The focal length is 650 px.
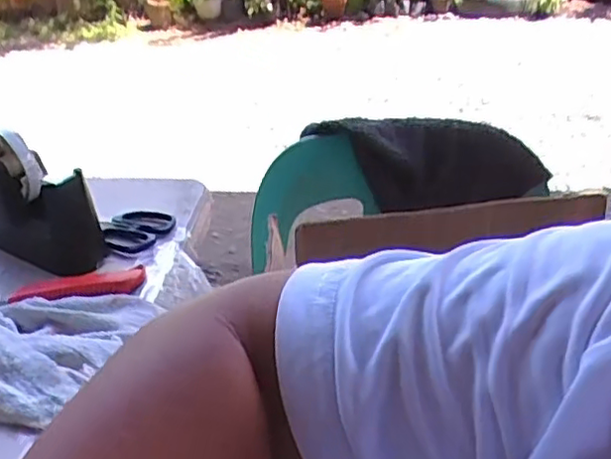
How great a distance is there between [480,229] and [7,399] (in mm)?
497

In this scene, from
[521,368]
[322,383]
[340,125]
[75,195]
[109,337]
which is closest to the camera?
[521,368]

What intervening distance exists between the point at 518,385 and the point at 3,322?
478mm

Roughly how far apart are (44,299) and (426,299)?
456 mm

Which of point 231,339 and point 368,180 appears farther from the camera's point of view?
point 368,180

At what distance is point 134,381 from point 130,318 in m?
0.364

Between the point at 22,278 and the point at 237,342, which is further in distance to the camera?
the point at 22,278

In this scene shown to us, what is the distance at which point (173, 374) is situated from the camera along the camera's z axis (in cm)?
22.6

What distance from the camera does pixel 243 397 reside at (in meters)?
0.227

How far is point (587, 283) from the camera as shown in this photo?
19.9cm

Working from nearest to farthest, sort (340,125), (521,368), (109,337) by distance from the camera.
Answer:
(521,368) → (109,337) → (340,125)

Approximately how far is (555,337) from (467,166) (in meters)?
0.709

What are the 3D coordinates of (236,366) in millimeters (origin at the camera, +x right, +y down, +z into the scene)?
(-25, 49, 233)

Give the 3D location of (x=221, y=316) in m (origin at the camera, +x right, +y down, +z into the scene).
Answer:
(-0.032, 0.033, 0.248)

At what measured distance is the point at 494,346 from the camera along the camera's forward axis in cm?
20.6

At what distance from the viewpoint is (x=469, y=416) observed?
0.680 feet

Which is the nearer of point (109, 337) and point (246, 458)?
point (246, 458)

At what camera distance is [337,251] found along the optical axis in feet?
2.394

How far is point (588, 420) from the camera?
7.31 inches

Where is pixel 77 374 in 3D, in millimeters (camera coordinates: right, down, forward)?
(-180, 114, 509)

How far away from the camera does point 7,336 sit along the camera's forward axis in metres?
0.527

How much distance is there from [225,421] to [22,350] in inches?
14.23

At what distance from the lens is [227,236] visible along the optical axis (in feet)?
7.145
